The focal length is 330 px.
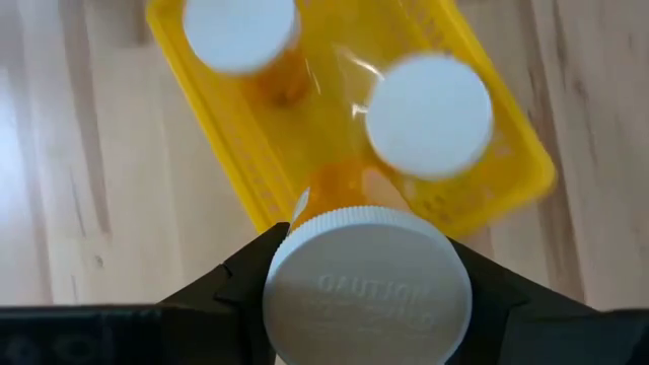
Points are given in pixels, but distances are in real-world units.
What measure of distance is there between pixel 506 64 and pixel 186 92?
16.7 centimetres

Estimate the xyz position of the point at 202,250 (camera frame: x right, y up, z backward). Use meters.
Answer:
(-0.074, -0.039, -0.194)

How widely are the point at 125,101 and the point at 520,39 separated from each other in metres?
0.23

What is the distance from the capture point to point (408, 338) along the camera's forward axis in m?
0.07

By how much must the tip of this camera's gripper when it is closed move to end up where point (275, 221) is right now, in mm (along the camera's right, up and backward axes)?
(-32, 4, -29)

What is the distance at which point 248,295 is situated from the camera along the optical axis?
6.4cm

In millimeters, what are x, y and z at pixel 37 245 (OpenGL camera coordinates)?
(-182, -38, -204)

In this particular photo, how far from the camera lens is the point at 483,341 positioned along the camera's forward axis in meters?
0.07

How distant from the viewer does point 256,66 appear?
4.84 inches

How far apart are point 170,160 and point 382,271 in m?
0.17

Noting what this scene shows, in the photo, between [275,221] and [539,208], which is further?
[539,208]

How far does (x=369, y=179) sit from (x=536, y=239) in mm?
132

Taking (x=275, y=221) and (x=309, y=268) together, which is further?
(x=275, y=221)

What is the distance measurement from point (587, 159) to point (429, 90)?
12.1 cm

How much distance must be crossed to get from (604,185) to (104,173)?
287 mm

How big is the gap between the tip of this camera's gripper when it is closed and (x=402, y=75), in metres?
0.06

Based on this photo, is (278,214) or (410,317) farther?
(278,214)

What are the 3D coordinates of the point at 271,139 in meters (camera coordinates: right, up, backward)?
(-0.032, 0.026, -0.189)

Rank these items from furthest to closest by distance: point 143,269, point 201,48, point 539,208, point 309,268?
point 143,269 → point 539,208 → point 201,48 → point 309,268

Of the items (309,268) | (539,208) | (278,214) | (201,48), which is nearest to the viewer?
(309,268)

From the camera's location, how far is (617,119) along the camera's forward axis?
17.4cm

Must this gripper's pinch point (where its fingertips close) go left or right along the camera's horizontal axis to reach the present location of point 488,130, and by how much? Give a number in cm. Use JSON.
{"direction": "right", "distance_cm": 4.6}

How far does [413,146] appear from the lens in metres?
0.12

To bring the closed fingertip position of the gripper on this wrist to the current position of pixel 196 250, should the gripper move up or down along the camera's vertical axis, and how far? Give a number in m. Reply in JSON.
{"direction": "down", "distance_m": 0.020}

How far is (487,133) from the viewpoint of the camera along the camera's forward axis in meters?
0.11

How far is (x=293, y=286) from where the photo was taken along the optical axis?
0.07m

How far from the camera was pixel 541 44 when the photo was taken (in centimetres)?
17.9
